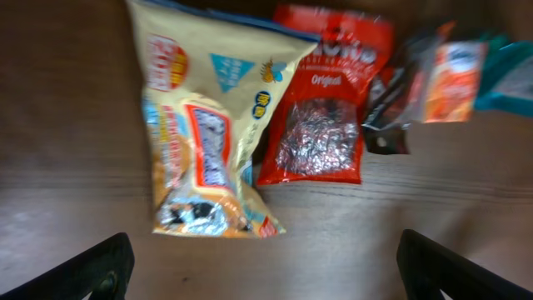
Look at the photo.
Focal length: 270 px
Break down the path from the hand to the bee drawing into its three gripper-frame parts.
right by 0.3 centimeters, up by 3.7 centimeters, forward by 13.5 centimeters
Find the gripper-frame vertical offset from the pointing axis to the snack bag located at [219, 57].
up by 4.7 centimeters
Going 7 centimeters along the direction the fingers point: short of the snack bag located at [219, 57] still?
yes
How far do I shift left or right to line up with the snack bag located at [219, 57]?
left by 3.4 centimeters
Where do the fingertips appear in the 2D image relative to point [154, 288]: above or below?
above
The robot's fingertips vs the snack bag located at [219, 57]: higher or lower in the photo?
lower
